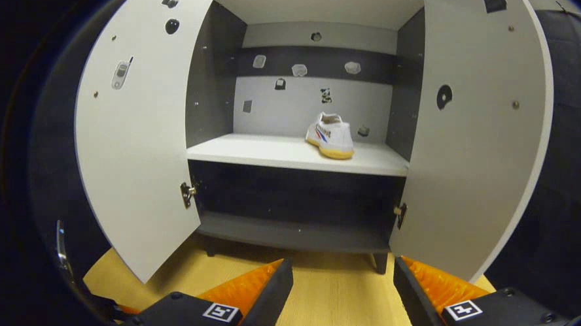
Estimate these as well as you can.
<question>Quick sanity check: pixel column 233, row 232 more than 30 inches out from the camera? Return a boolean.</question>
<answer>False</answer>
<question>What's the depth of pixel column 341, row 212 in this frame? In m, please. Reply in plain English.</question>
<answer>Pixel column 341, row 212 sits 0.536 meters from the camera.</answer>
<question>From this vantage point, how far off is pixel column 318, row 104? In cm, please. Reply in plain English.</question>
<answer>Pixel column 318, row 104 is at a depth of 59.0 centimeters.</answer>
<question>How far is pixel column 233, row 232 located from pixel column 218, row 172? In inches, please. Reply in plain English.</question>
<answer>Measured point to point, pixel column 233, row 232 and pixel column 218, row 172 are 9.1 inches apart.</answer>
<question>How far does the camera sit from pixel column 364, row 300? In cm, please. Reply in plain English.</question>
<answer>Pixel column 364, row 300 sits 34.9 centimeters from the camera.</answer>
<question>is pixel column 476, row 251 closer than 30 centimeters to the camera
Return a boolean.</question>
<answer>True</answer>
